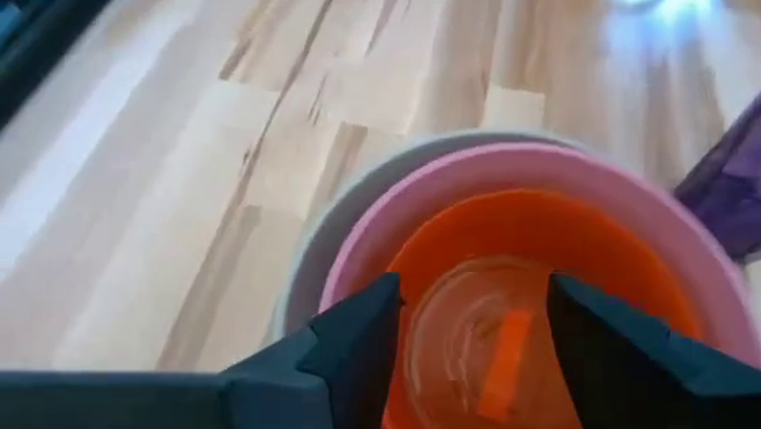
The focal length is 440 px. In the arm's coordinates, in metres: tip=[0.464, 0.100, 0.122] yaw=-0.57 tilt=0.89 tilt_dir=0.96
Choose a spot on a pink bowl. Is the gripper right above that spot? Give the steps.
Pink bowl: pixel (446, 186)
Going straight down, the gripper lands at: (453, 368)
Gap right in the image ≈ -0.004 m
Gap up in the image ≈ 0.063 m
Image right, in the arm's axes = (cos(yaw), sin(yaw)) = (cos(-0.57), sin(-0.57)) = (0.842, -0.540)
Image up, in the arm's axes = (-sin(yaw), cos(yaw)) = (0.540, 0.842)
Move = gap right · image right + gap up · image up = -0.004 · (0.842, -0.540) + 0.063 · (0.540, 0.842) = (0.031, 0.055) m
New position = tip + move = (0.464, 0.100) + (0.031, 0.055) = (0.495, 0.155) m
Length of the move = √(0.031² + 0.055²) = 0.063 m
Lined up (within 0.02 m)? 0.063 ≥ 0.02, so no
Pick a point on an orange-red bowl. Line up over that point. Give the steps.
Orange-red bowl: pixel (539, 260)
Going straight down, the gripper lands at: (453, 368)
Gap right in the image ≈ 0.040 m
Gap up in the image ≈ 0.046 m
Image right, in the arm's axes = (cos(yaw), sin(yaw)) = (cos(-0.57), sin(-0.57)) = (0.842, -0.540)
Image up, in the arm's axes = (-sin(yaw), cos(yaw)) = (0.540, 0.842)
Move = gap right · image right + gap up · image up = 0.040 · (0.842, -0.540) + 0.046 · (0.540, 0.842) = (0.059, 0.017) m
New position = tip + move = (0.464, 0.100) + (0.059, 0.017) = (0.523, 0.117) m
Length of the move = √(0.059² + 0.017²) = 0.061 m
Lined up already (within 0.02 m)? 0.061 ≥ 0.02, so no
